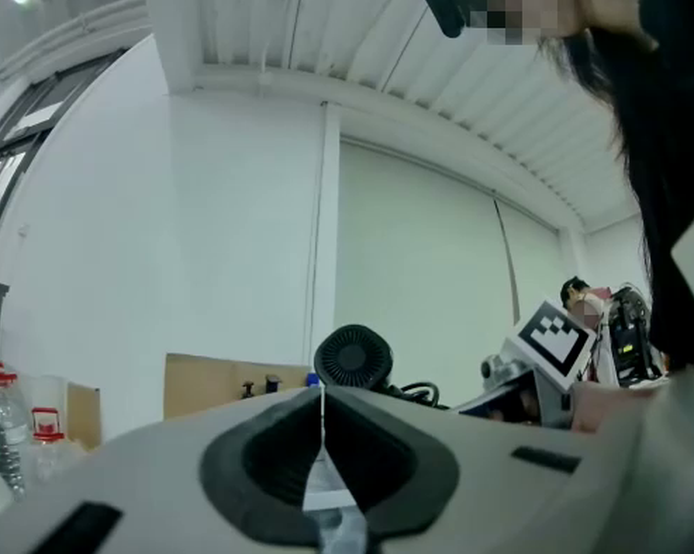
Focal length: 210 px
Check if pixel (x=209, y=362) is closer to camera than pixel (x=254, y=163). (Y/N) Y
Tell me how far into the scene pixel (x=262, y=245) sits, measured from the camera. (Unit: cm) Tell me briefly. Depth: 90.9cm.
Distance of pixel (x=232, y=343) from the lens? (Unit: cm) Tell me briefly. It's roughly 76.1cm from the lens.
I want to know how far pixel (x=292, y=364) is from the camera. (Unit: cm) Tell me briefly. About 81.9cm from the camera.
